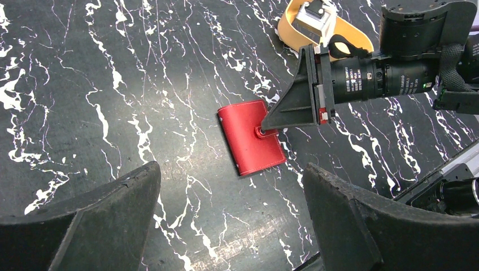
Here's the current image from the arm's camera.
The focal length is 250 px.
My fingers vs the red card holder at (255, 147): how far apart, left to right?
It's 0.031 m to the right.
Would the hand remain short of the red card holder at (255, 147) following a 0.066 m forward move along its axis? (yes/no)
Yes.
